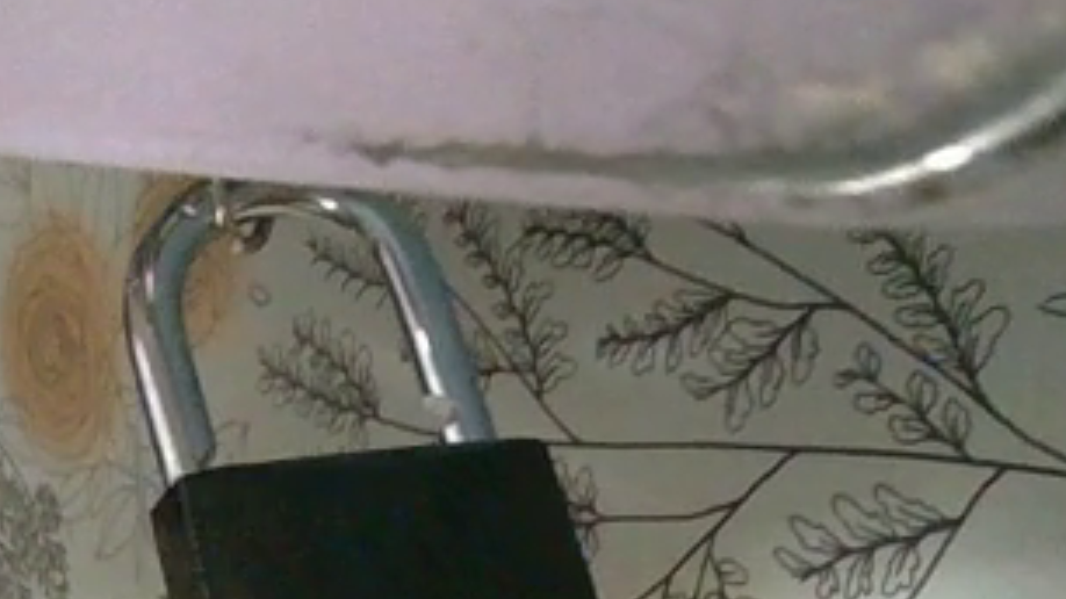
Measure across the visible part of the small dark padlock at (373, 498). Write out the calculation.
Real size ≈ 2.8 cm
Opposite edges: (164, 567), (538, 444)
Apparent size = √((538 − 164)² + (567 − 444)²) = 394 px
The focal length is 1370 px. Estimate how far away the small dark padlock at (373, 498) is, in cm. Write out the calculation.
Depth = focal length × real size / apparent size = 1370 × 2.8 / 394 = 9.7 cm
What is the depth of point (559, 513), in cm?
9.9
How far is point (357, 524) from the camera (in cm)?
9.4
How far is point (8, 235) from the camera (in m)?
0.238
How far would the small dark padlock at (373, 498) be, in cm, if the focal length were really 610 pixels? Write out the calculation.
Depth = focal length × real size / apparent size = 610 × 2.8 / 394 = 4.3 cm
